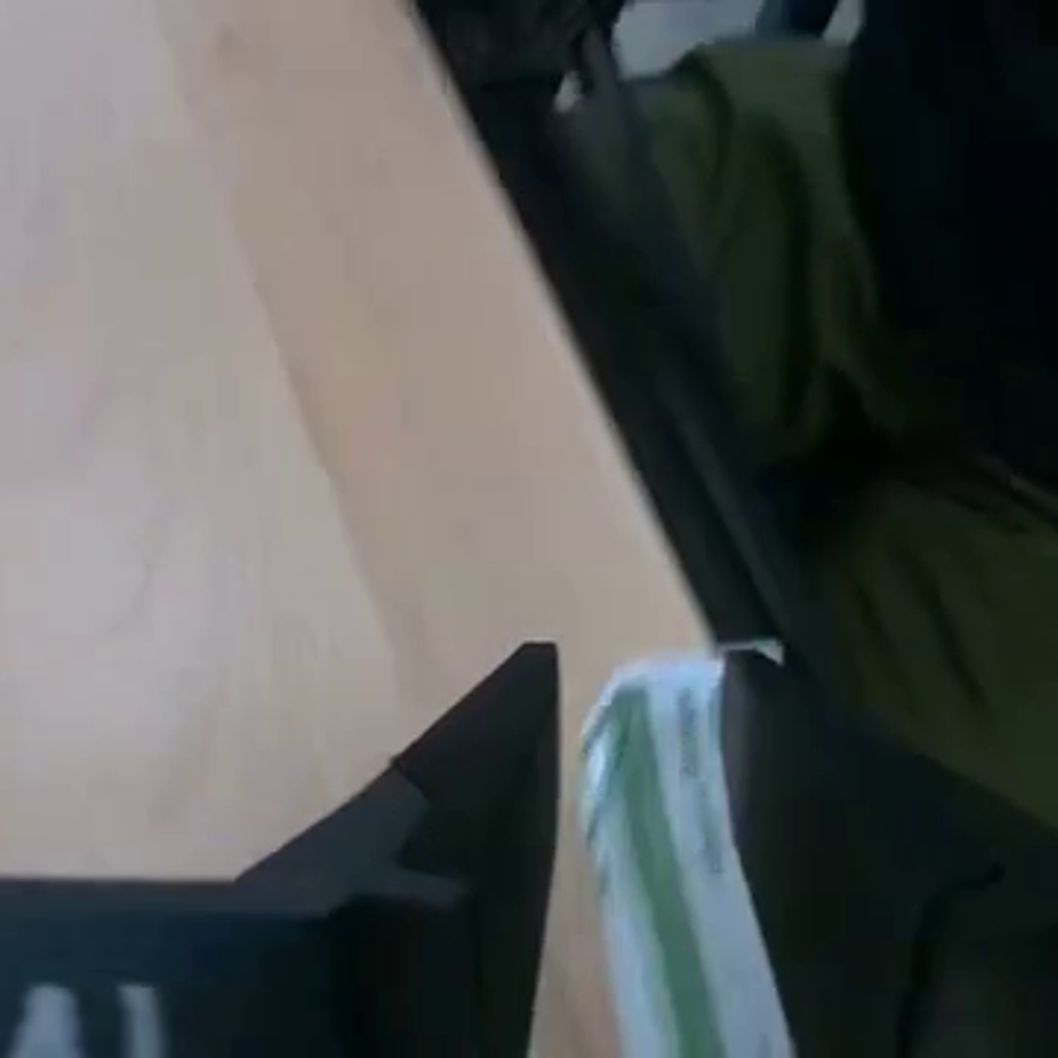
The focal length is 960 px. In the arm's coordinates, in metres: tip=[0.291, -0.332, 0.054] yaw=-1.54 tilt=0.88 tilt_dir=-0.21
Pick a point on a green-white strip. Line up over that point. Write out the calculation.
Green-white strip: pixel (659, 856)
Going straight down, the gripper lands at: (535, 814)
Offset right in the image: about 0.021 m
Offset up in the image: about -0.006 m
Image right, in the arm's axes = (cos(yaw), sin(yaw)) = (cos(-1.54), sin(-1.54)) = (0.031, -1.000)
Image up, in the arm's axes = (-sin(yaw), cos(yaw)) = (1.000, 0.031)
Move = offset right * image right + offset up * image up = 0.021 * (0.031, -1.000) + (-0.006) * (1.000, 0.031) = (-0.005, -0.021) m
New position = tip + move = (0.291, -0.332) + (-0.005, -0.021) = (0.286, -0.353) m
Distance to move = sqrt((-0.005)^2 + (-0.021)^2) = 0.022 m
Lined up before moving (within 0.02 m)? 0.022 >= 0.02, so no
